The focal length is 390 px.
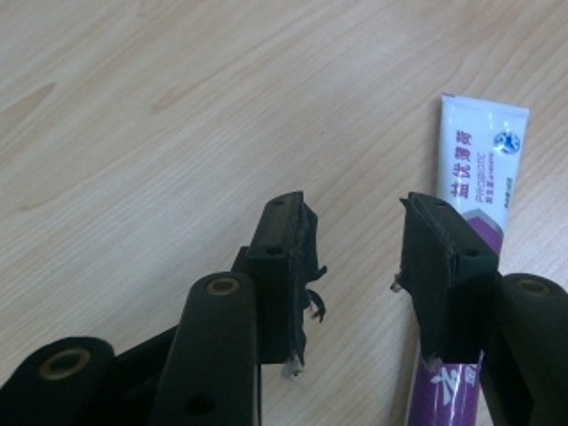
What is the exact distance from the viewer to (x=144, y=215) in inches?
8.55

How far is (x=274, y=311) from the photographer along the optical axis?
7.8 centimetres

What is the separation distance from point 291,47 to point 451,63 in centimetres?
9.2

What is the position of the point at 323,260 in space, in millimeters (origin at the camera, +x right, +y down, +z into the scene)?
(21, 24, 200)

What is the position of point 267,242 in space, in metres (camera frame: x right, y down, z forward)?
(-0.003, 0.006, 0.083)

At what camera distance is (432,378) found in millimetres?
162

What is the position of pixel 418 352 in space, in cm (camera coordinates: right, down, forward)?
(6.3, 6.6, 17.6)

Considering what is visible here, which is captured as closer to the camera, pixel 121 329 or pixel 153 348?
pixel 153 348

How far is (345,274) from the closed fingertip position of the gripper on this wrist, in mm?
89

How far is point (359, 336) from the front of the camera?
0.19m

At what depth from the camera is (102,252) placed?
216 millimetres

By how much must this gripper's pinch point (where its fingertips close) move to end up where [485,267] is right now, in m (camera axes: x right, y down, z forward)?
(0.019, 0.003, -0.041)

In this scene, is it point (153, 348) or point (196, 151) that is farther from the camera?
point (196, 151)

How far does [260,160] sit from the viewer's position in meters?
0.21

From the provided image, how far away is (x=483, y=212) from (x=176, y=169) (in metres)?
0.16

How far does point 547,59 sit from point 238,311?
0.23 meters

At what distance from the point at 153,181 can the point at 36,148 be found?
2.89 inches

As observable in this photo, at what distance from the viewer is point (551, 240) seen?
18.5 cm

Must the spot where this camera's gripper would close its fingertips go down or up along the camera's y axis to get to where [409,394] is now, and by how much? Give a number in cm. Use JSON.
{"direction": "down", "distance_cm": 8.1}

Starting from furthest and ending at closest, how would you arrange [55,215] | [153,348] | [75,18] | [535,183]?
1. [75,18]
2. [55,215]
3. [535,183]
4. [153,348]

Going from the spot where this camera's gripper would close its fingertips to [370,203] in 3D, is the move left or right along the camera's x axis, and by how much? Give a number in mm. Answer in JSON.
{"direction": "right", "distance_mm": 26}

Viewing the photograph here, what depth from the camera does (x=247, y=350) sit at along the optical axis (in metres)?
0.06

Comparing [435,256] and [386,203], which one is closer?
[435,256]

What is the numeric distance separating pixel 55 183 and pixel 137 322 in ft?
0.30

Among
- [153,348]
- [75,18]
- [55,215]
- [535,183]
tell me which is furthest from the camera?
[75,18]

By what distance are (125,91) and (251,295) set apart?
201 millimetres

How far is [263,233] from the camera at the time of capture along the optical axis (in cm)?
8.7
